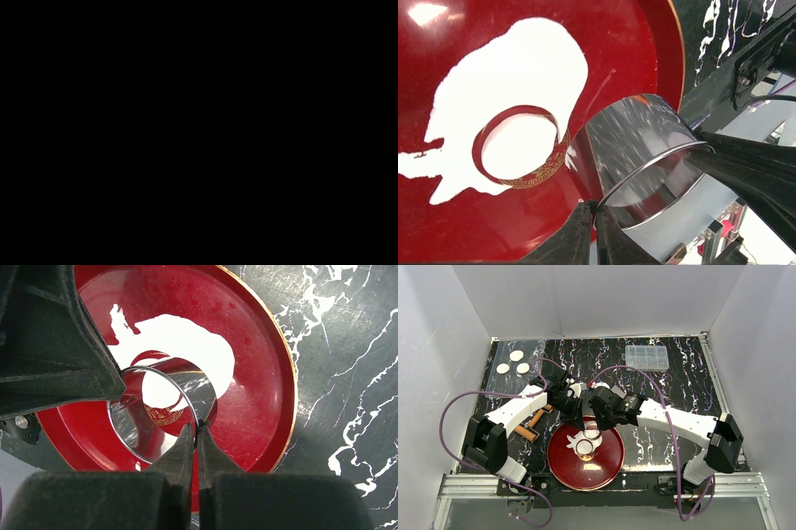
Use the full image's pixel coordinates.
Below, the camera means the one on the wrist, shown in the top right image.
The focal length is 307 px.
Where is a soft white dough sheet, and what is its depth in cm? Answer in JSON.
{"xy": [515, 70], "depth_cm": 19.9}
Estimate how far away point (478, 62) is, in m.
0.182
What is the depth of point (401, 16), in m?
0.147
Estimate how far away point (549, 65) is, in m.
0.211
